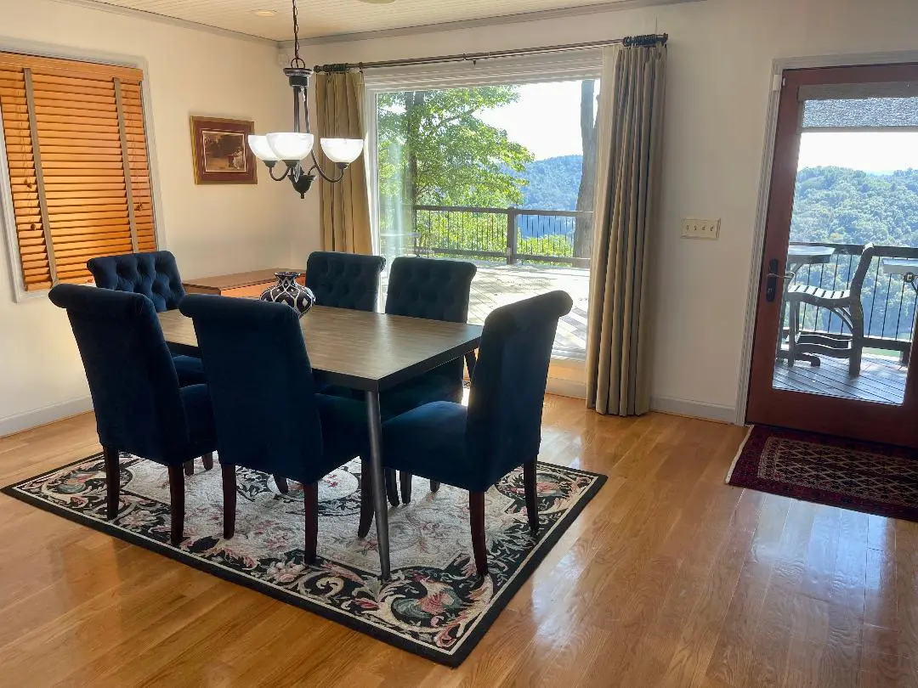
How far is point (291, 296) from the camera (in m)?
3.17
